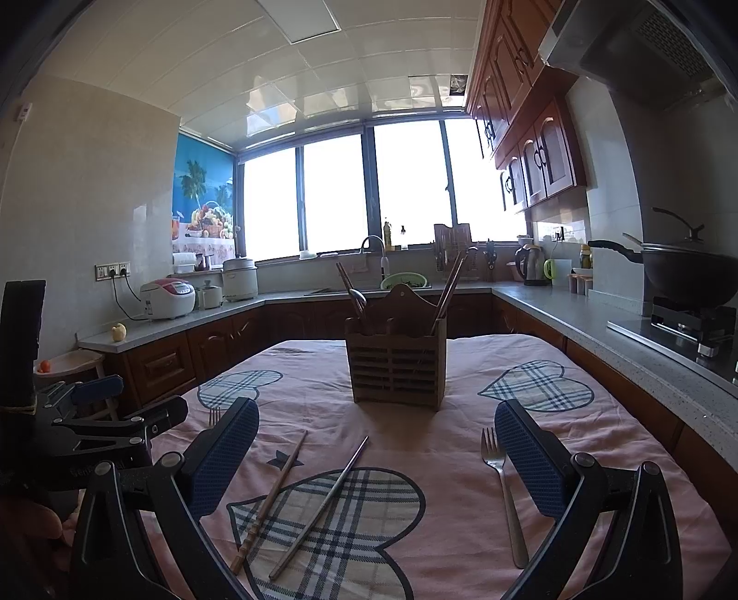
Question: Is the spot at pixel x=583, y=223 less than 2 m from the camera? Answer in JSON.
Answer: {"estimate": true}

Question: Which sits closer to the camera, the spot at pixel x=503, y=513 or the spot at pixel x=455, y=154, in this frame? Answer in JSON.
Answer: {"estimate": "spot at pixel x=503, y=513"}

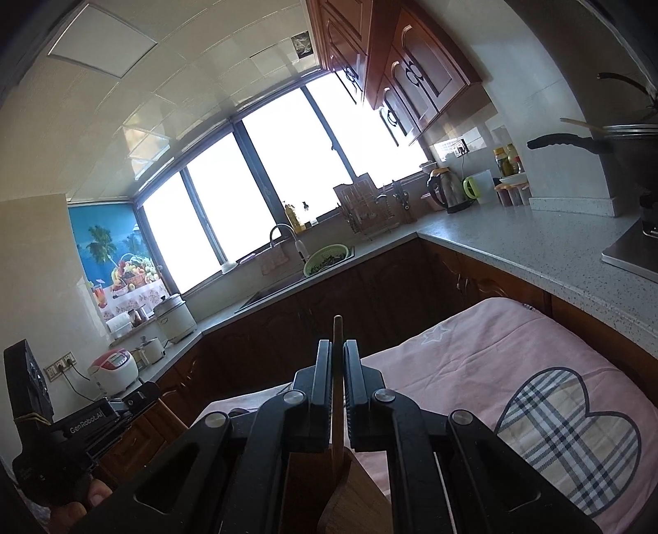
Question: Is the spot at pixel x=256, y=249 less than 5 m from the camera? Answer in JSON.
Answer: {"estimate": true}

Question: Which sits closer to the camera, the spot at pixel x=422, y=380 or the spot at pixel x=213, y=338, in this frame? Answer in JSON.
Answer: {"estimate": "spot at pixel x=422, y=380"}

